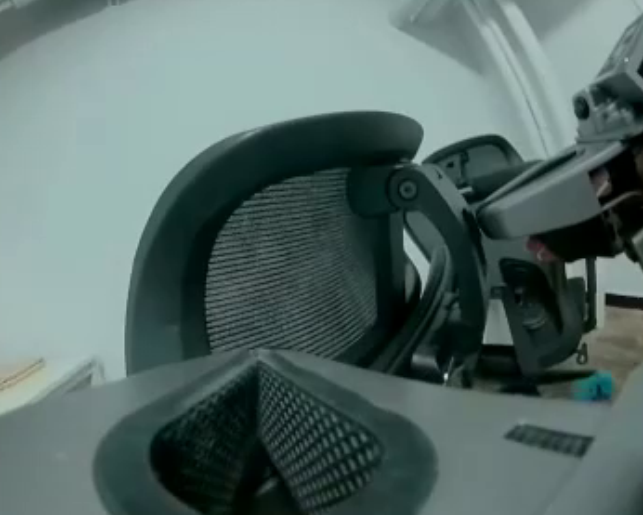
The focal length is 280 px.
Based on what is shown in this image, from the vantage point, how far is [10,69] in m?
0.744

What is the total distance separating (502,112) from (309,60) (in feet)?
4.197

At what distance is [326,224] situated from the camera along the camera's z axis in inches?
6.94

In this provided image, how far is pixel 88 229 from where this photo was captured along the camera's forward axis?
3.250 feet

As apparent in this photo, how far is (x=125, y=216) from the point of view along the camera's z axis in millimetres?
1038

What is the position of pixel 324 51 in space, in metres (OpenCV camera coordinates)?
(0.062, -1.072, 1.247)

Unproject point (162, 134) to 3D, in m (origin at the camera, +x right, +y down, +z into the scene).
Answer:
(-0.715, -0.557, 1.057)

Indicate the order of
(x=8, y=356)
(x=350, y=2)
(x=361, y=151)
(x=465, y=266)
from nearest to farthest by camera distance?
(x=361, y=151) → (x=465, y=266) → (x=8, y=356) → (x=350, y=2)

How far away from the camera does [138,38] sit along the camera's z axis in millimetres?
972

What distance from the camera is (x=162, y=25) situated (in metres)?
1.002

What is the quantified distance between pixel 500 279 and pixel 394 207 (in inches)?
33.12

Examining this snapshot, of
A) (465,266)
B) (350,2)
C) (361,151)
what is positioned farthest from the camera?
(350,2)

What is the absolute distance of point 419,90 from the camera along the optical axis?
1398 millimetres

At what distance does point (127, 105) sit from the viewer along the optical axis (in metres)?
0.995

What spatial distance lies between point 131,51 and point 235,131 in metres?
0.755

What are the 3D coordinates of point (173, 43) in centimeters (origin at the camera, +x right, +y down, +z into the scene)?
(-71.1, -108.9, 103.0)

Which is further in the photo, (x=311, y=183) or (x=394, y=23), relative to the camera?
(x=394, y=23)

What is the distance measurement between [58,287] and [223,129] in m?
1.112

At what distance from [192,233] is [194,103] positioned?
1310 mm

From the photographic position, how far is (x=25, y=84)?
2.613 ft

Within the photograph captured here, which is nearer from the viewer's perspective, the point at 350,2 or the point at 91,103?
the point at 91,103

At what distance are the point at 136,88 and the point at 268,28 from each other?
2.526 ft

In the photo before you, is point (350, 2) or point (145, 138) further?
point (350, 2)
